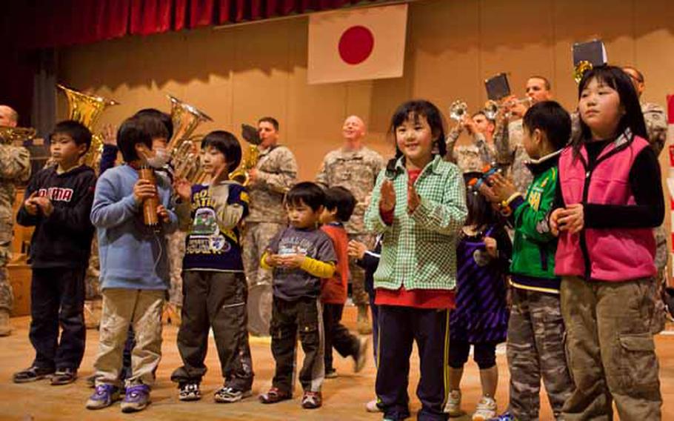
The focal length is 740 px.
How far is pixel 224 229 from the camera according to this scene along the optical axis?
3.32m

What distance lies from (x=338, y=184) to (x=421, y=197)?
312 cm

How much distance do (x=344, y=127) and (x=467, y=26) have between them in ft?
8.08

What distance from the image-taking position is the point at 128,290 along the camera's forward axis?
3.21 meters

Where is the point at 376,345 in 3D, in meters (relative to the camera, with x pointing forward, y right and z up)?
(3.46, 0.19, -0.63)

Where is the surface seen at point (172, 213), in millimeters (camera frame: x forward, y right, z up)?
(3307, -734, -15)

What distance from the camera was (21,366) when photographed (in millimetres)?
4109

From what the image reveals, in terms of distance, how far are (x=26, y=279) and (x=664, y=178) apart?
5938 millimetres

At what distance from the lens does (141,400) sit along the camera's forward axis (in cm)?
311

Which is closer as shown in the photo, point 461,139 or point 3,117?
point 3,117

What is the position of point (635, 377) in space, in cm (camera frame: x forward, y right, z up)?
(217, 88, -49)

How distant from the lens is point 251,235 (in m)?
5.75

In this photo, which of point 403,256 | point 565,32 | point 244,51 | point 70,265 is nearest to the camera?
point 403,256

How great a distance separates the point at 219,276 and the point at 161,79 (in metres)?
6.67

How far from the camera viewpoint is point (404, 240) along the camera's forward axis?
2.67 meters

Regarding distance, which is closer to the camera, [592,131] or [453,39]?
[592,131]

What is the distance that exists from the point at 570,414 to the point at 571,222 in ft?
2.05

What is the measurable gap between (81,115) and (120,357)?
1766 millimetres

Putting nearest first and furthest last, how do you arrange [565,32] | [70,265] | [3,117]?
[70,265]
[3,117]
[565,32]

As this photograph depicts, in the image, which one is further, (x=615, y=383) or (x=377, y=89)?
(x=377, y=89)

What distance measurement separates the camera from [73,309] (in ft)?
12.2

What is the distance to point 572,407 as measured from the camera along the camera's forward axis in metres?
2.34

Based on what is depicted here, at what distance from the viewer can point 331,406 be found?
3.21 m
